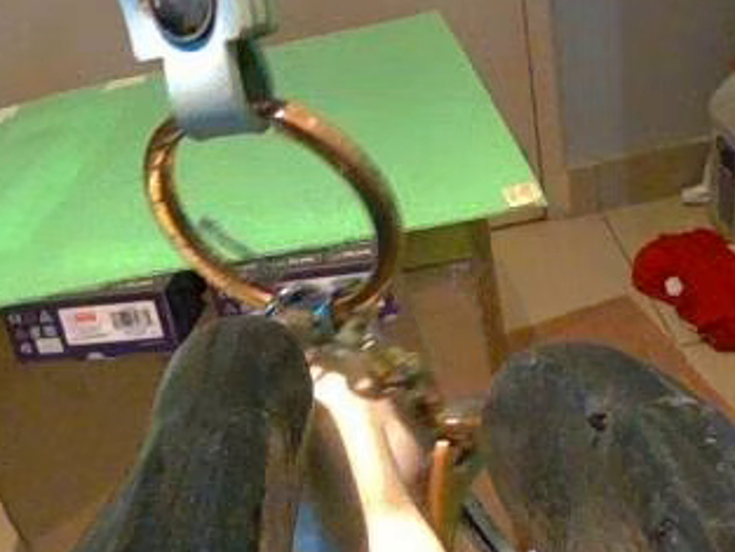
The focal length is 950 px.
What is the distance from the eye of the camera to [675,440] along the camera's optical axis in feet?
0.24

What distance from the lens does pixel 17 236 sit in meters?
0.79

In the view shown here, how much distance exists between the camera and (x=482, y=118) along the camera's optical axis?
0.79m

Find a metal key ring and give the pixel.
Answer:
[273,198]

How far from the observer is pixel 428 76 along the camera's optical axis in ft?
2.93

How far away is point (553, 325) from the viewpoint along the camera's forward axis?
1344 millimetres

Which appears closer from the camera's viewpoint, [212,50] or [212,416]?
[212,416]

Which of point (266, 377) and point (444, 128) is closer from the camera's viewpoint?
point (266, 377)

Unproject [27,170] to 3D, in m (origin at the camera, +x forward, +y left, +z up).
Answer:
(0.902, 0.327, 0.101)

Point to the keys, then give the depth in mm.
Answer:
(379,501), 108 mm

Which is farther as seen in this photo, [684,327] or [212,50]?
[684,327]

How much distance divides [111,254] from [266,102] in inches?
26.00

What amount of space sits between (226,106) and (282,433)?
1.35 inches

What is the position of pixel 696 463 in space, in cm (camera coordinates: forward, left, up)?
(7.1, -2.4, -1.4)

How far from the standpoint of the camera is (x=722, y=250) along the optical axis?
4.354ft

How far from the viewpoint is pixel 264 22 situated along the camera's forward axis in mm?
95

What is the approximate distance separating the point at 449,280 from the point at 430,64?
0.29m

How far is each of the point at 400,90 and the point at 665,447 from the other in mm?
827

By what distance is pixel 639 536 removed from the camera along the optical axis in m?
0.07
